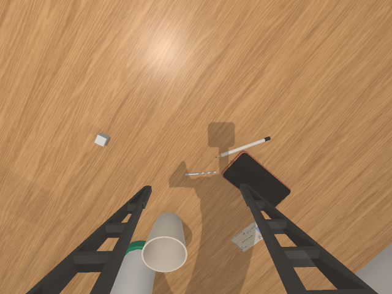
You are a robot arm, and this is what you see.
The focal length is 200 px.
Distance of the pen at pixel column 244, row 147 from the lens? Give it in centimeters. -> 38.9 cm
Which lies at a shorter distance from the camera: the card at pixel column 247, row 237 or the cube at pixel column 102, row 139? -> the cube
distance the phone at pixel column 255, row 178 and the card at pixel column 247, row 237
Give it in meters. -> 0.158 m
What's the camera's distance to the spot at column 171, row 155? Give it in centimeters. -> 39.5 cm
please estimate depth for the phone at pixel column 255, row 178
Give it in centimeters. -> 41.0 cm
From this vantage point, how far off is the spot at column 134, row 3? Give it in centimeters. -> 31.4 cm
